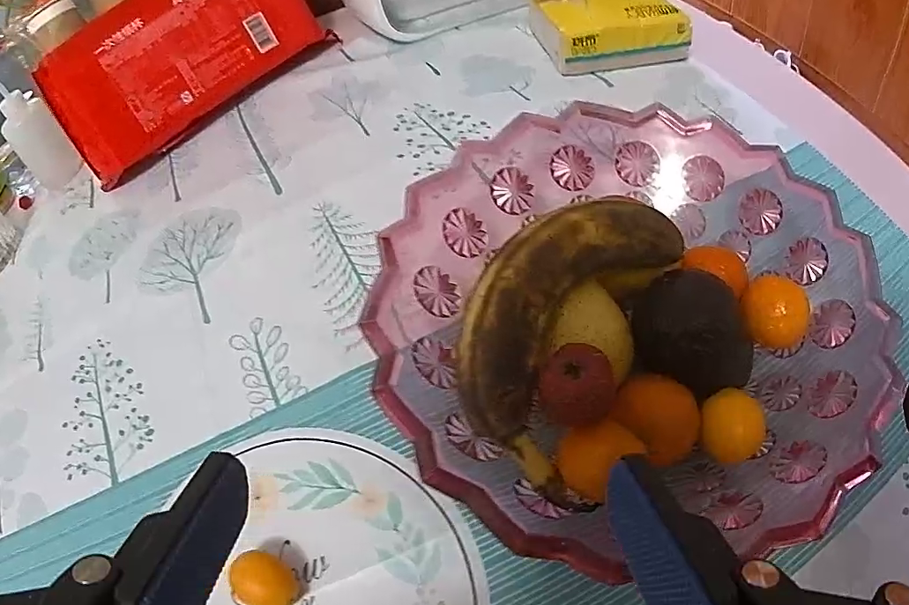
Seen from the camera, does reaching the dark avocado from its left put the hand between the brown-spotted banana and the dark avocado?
Yes
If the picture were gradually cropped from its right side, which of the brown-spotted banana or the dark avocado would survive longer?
The brown-spotted banana
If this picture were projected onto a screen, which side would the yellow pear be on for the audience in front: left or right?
Right
